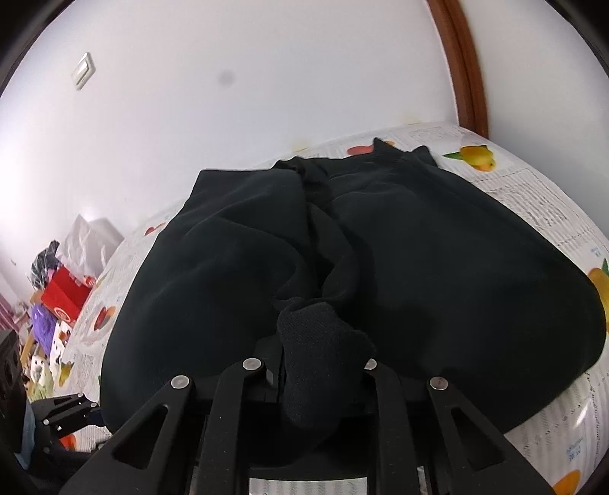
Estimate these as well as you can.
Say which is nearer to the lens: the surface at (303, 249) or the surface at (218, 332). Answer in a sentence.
The surface at (218, 332) is in front.
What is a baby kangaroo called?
A joey.
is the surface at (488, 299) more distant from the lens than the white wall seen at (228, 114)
No.
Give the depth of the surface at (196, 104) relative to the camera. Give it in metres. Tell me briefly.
Estimated at 0.371m.
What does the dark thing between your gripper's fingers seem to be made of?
It seems to be made of soft woven or knitted fabric.
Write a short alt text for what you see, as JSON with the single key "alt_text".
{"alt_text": "A robot gripper holding a fold of black cloth over a surface covered in a print of text and fruit."}
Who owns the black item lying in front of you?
I can't tell from the photo.
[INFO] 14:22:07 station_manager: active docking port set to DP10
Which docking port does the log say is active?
The active docking port is DP10.
